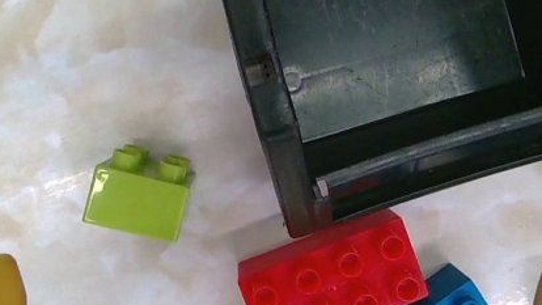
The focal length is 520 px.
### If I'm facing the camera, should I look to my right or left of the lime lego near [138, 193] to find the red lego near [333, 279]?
Left.

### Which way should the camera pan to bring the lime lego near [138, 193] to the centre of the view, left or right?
Left.

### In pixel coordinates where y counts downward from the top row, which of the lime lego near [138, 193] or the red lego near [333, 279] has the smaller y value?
The lime lego.

